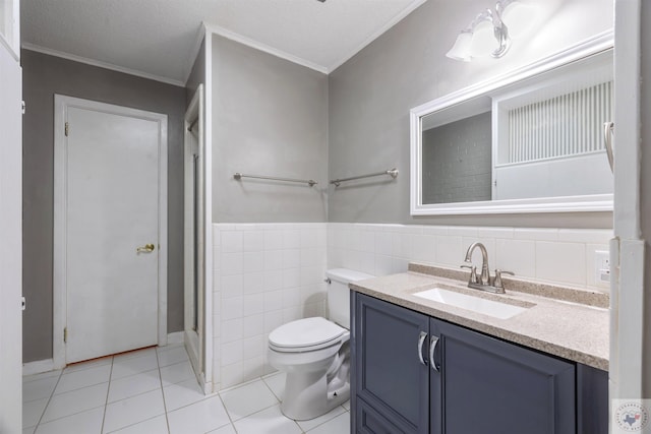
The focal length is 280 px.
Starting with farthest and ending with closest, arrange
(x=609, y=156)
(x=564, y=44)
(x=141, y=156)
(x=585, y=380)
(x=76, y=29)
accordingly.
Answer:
(x=141, y=156) > (x=76, y=29) > (x=564, y=44) > (x=609, y=156) > (x=585, y=380)

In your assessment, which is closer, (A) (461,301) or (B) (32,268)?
(A) (461,301)

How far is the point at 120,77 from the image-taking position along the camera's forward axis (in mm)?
2377

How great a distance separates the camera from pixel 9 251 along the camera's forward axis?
90cm

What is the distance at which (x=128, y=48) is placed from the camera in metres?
2.10

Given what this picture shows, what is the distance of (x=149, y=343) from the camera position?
97.3 inches

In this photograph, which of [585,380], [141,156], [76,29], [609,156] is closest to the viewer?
[585,380]

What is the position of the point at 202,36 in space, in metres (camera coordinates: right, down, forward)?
(-0.84, -1.23, 1.93)

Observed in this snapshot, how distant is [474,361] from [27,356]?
295cm

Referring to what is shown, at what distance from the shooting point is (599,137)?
107cm

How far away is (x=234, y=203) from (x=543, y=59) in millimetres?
1826

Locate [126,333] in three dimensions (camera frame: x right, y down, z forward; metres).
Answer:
(-1.68, 0.99, 2.39)

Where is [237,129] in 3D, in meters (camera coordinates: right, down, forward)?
(-0.62, -0.61, 1.99)

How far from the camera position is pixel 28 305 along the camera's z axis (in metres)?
2.07

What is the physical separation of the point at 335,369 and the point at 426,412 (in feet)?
3.05

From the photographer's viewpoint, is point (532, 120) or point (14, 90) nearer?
point (14, 90)

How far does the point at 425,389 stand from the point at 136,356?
2.40 metres

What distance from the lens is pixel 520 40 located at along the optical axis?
1269 mm

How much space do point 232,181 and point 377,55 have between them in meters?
1.34

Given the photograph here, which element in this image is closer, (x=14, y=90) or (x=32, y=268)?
(x=14, y=90)

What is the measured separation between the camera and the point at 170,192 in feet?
8.40

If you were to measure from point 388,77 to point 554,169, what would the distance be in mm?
1159

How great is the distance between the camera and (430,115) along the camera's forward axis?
1642 millimetres
